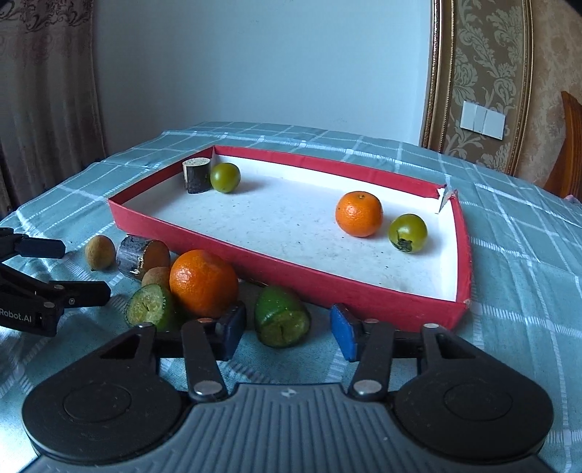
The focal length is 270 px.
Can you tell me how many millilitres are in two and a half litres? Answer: There are 2,500 millilitres in two and a half litres.
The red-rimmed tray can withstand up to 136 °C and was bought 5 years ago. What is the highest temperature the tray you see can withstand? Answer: Up to 136 °C
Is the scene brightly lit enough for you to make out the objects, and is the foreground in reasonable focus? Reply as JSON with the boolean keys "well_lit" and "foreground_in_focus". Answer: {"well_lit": true, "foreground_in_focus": true}
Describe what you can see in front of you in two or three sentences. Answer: A white tray with a red rim sits on a table covered by a blue cloth with pale lines. Small round orange and green items, along with a few brownish ones, are inside the tray and on the cloth in front of it. Black gripper parts show at the bottom and left, and a plain pale wall and patterned brown panel are in the background.
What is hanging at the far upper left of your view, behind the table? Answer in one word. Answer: Curtain
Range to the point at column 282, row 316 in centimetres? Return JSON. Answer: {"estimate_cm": 13.9}
